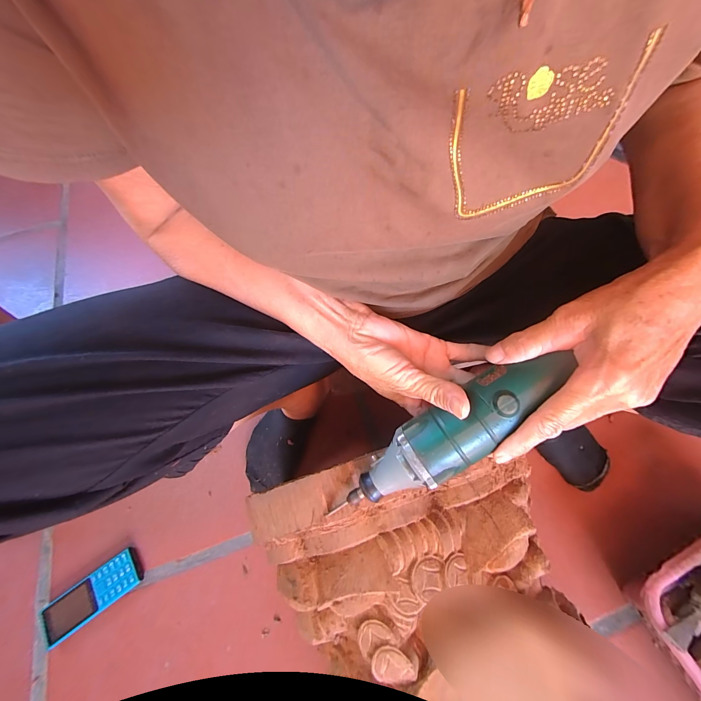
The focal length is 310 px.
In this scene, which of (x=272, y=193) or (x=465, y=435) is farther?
(x=465, y=435)

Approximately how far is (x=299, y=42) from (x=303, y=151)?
40 millimetres

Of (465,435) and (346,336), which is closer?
(465,435)

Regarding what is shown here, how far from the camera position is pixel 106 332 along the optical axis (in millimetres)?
209

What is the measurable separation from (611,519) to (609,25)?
57.1 cm

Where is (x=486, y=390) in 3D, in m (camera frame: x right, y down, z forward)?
(0.098, 0.029, 0.224)

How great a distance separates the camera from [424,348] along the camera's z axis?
28.3 centimetres

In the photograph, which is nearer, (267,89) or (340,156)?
(267,89)

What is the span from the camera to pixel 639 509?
45.3 cm

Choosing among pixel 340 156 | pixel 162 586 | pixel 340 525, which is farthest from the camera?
pixel 162 586

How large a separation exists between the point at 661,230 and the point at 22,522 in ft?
1.418

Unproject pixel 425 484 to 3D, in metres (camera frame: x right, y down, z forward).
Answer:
(0.055, 0.098, 0.227)

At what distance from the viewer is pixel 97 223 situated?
28.72 inches

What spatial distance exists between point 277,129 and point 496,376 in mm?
205

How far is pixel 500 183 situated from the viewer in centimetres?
18.3

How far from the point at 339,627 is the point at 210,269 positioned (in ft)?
1.087

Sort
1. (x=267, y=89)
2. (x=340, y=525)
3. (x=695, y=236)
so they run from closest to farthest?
(x=267, y=89) → (x=695, y=236) → (x=340, y=525)

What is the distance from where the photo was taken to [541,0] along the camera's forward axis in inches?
4.40

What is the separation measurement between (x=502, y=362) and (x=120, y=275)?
0.774m

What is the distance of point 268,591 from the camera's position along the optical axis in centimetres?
42.6

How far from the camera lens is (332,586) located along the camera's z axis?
26.2 cm

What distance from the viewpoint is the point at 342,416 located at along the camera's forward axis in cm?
51.7

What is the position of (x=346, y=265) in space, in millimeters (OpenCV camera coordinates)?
(-3, -67, 246)
